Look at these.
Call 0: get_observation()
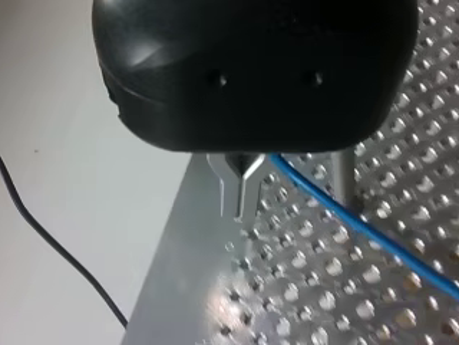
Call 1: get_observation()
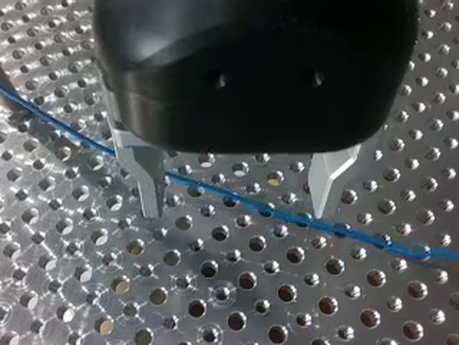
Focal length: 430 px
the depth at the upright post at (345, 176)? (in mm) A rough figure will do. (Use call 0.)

It's about 226 mm away.

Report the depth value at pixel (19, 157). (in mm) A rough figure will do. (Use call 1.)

Close to 246 mm.

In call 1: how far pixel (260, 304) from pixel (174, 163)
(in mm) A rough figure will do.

That's roughly 90 mm.

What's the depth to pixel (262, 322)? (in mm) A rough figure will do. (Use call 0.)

Its depth is about 244 mm.

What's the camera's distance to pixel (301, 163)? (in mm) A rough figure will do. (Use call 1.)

248 mm, roughly.

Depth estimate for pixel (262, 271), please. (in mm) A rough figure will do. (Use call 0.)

Roughly 258 mm from the viewpoint.

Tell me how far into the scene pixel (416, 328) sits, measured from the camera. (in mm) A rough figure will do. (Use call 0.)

I'd say 224 mm.

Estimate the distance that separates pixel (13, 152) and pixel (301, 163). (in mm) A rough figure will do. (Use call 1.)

Around 166 mm, point to point.

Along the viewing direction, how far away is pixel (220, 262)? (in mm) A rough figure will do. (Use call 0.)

Pixel (220, 262) sits about 268 mm away.

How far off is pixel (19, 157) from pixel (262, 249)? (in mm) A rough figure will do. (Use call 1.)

The distance is about 147 mm.

